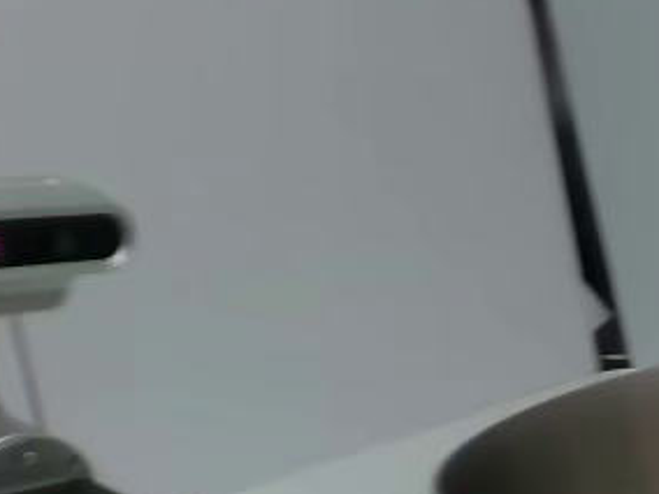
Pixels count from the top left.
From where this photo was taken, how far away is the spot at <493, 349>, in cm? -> 99.7
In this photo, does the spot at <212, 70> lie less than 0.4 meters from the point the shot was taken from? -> no
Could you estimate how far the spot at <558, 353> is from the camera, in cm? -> 101.8
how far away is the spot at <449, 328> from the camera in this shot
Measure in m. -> 0.984
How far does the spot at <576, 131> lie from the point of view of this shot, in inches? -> 39.6
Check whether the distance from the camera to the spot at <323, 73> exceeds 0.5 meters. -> yes
